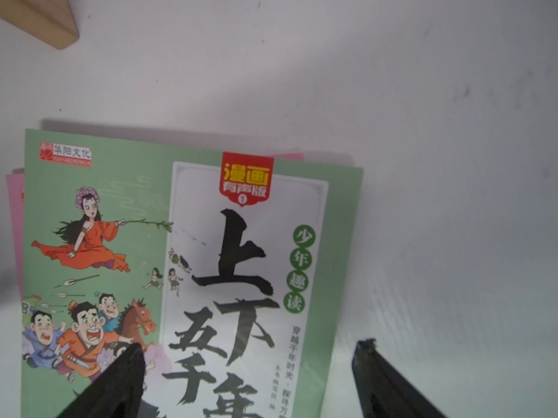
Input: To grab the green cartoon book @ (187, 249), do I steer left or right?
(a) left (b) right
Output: a
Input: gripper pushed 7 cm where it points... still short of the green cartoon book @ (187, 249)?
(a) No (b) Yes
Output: a
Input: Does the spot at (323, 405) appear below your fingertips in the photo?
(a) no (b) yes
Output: b
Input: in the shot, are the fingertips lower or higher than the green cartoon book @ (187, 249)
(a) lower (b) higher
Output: a
